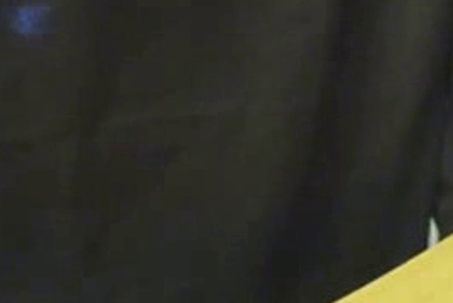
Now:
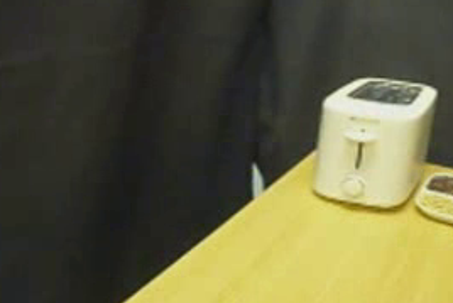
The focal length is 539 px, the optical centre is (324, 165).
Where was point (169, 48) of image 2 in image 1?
[351, 103]
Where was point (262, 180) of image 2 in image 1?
[437, 237]
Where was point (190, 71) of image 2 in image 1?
[371, 127]
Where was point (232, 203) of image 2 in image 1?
[398, 258]
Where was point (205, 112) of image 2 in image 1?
[386, 167]
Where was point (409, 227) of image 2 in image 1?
out of view
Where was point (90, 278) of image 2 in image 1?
out of view
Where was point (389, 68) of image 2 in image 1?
out of view
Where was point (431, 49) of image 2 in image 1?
out of view
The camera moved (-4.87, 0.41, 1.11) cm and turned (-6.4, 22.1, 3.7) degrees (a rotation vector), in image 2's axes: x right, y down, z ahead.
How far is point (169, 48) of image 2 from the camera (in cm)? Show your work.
In image 1: (351, 103)
Lens distortion: too large to triangulate
Estimated depth ≈ 70.7 cm
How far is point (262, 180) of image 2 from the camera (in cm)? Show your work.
In image 1: (437, 237)
Lens distortion: too large to triangulate
Estimated depth ≈ 96.5 cm
